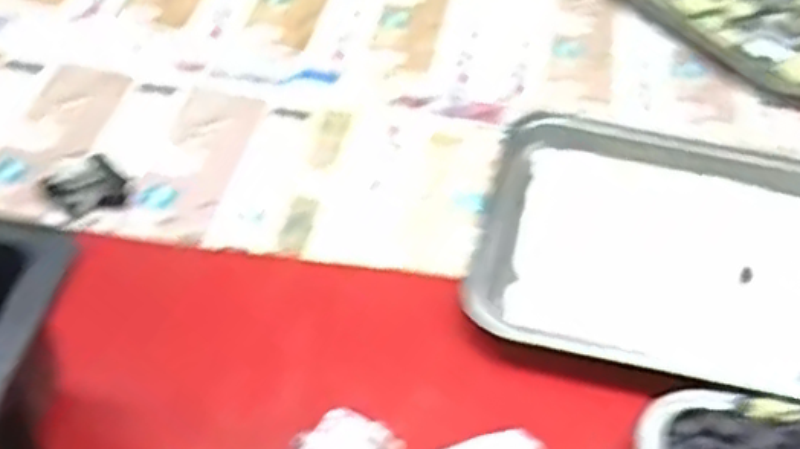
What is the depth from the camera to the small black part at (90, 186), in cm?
56.8
